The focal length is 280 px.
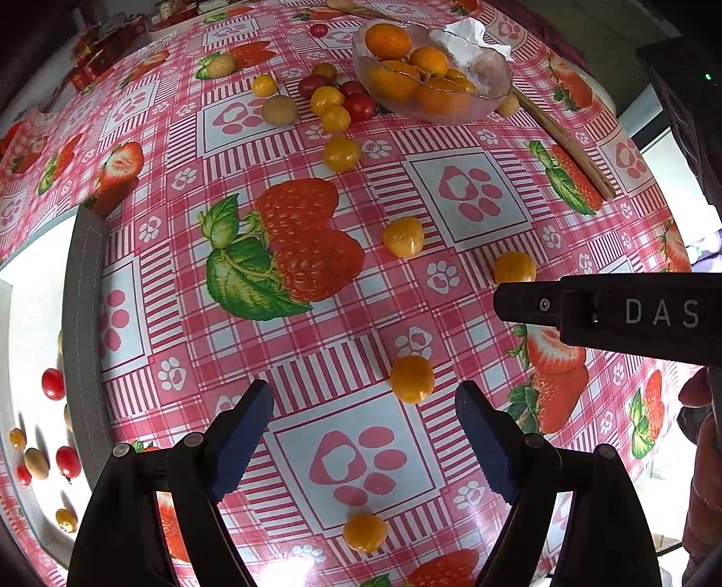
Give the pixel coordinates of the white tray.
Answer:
[84, 289]

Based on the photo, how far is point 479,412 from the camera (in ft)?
0.279

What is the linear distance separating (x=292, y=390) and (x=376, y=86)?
19.2 cm

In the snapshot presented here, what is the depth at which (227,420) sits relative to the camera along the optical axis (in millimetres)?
80

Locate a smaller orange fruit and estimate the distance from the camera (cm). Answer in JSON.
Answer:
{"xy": [364, 532], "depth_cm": 10.3}

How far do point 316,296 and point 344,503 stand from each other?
0.110m

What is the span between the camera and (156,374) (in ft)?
0.396

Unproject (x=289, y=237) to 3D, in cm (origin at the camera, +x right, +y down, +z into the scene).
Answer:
(-4.0, -3.8, 14.3)

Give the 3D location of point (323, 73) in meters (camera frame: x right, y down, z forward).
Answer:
(-0.031, -0.180, 0.157)

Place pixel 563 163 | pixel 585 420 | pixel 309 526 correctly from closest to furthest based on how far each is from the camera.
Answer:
pixel 309 526
pixel 585 420
pixel 563 163

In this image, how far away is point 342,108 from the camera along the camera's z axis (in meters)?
0.148

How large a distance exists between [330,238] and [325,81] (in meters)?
0.129

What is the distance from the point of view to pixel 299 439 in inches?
4.86

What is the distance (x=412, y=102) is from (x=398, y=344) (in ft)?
0.490

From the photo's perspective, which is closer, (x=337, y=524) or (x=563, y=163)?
(x=337, y=524)

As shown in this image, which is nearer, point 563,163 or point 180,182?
point 180,182

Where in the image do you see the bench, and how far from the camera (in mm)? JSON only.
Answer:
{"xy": [473, 199], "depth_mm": 161}

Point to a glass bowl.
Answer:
[489,76]

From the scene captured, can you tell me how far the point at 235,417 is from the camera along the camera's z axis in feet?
0.270

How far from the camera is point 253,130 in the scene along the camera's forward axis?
0.516ft

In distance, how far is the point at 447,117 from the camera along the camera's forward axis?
5.86 inches
